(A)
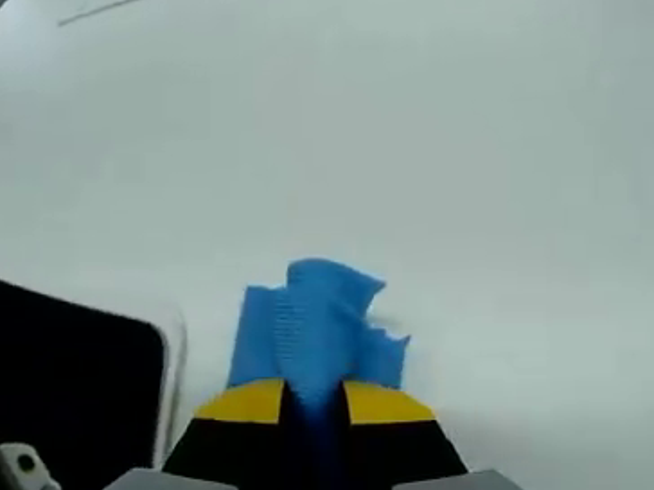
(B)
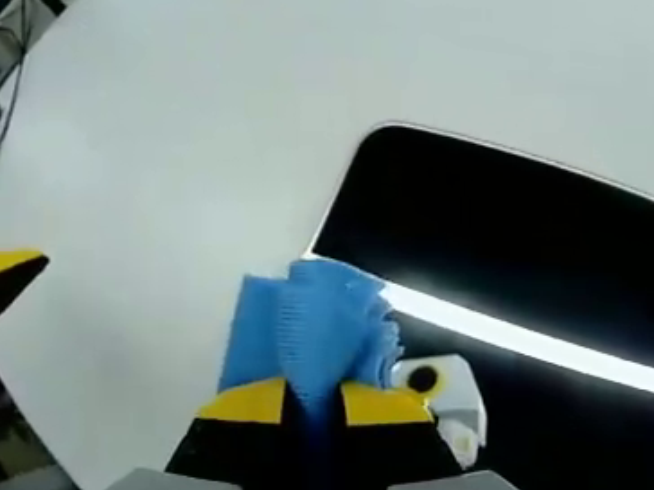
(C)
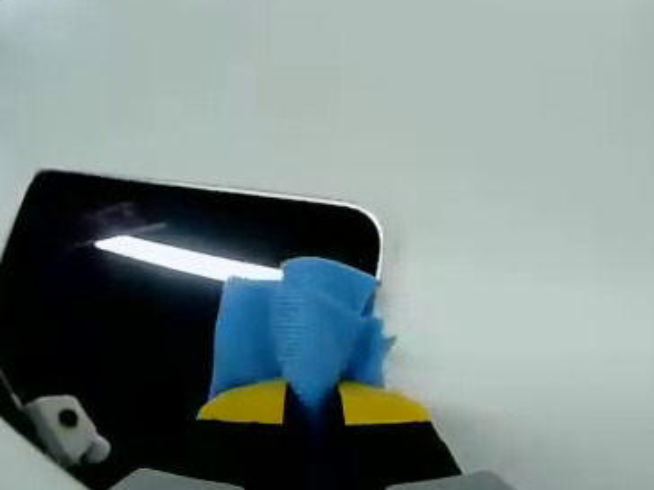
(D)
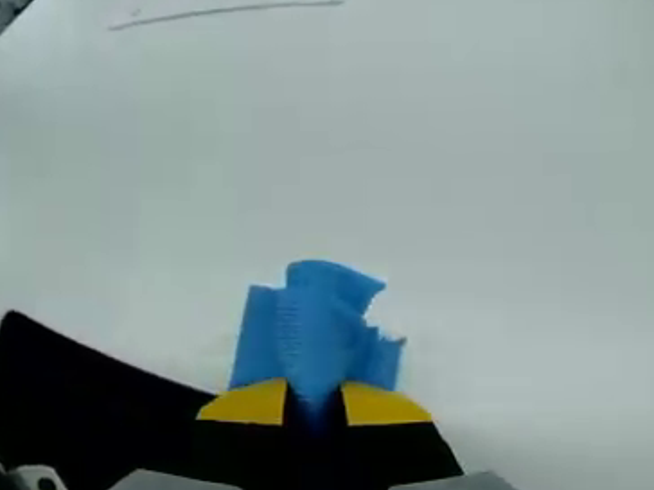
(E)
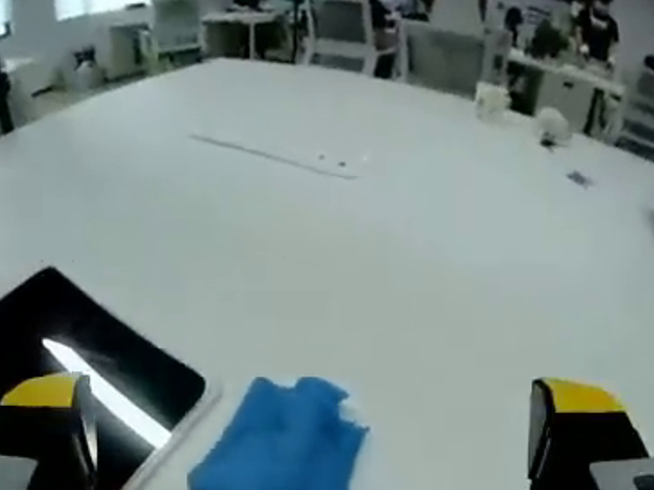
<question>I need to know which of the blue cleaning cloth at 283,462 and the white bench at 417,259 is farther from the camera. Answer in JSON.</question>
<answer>{"answer": "white bench"}</answer>
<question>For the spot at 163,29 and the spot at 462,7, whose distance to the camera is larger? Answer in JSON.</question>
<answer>{"answer": "spot at 163,29"}</answer>
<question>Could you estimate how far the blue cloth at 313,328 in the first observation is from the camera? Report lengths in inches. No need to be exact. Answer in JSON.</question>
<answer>{"answer_in": 4}</answer>
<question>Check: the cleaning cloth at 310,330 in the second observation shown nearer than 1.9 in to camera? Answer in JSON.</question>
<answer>{"answer": false}</answer>
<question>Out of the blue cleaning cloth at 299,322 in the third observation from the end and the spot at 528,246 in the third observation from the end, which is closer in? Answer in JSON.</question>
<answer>{"answer": "blue cleaning cloth at 299,322 in the third observation from the end"}</answer>
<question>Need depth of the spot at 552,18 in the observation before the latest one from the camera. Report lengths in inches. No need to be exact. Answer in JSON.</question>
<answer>{"answer_in": 11}</answer>
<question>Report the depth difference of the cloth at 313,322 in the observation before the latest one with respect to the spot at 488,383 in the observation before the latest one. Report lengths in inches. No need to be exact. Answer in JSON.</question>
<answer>{"answer_in": -2}</answer>
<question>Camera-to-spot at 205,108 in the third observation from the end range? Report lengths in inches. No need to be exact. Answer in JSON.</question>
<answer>{"answer_in": 7}</answer>
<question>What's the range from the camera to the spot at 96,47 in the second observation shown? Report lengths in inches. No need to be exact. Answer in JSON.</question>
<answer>{"answer_in": 12}</answer>
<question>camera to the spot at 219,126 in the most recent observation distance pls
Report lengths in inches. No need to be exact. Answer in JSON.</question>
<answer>{"answer_in": 25}</answer>
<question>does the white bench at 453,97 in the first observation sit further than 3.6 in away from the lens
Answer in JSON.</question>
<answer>{"answer": true}</answer>
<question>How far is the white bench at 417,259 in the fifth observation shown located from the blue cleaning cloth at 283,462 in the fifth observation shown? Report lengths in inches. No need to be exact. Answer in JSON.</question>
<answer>{"answer_in": 10}</answer>
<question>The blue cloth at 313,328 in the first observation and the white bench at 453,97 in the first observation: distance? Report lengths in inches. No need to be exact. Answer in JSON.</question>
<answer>{"answer_in": 7}</answer>
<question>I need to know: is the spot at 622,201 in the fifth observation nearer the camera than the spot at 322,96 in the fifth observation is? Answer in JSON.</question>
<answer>{"answer": true}</answer>
